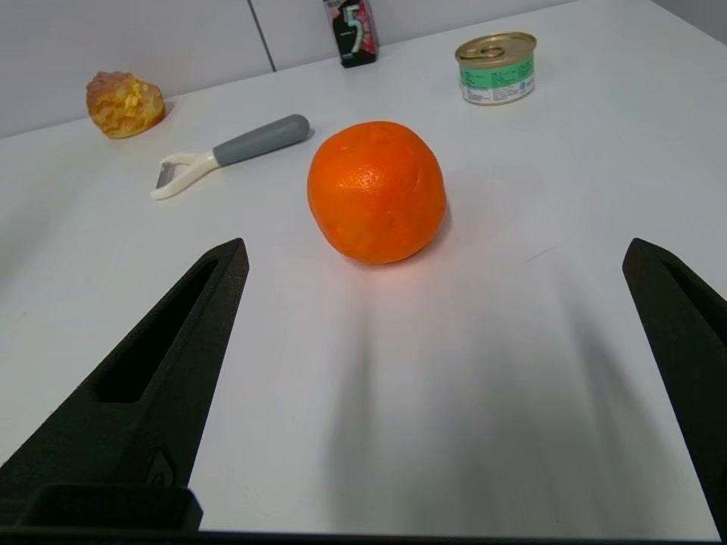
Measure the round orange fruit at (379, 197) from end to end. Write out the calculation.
Actual span ≈ 7.3 cm
Endpoints: (345, 129), (409, 256)
Span in pixels = √((409 − 345)² + (256 − 129)²) = 142 px
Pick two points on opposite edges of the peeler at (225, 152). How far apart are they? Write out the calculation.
Actual span ≈ 13.2 cm
Endpoints: (158, 181), (305, 118)
Span in pixels = √((305 − 158)² + (181 − 118)²) = 160 px
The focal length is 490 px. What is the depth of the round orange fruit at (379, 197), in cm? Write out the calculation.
Distance = focal length × actual span / span in pixels = 490 × 7.3 / 142 = 25.2 cm
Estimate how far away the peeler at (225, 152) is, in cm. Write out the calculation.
Distance = focal length × actual span / span in pixels = 490 × 13.2 / 160 = 40.4 cm
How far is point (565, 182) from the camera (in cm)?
29.8
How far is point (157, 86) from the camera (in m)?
0.572
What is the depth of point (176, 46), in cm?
54.5
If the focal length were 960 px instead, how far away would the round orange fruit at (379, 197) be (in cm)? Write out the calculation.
Distance = focal length × actual span / span in pixels = 960 × 7.3 / 142 = 49.4 cm
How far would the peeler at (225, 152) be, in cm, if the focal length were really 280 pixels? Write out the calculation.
Distance = focal length × actual span / span in pixels = 280 × 13.2 / 160 = 23.1 cm
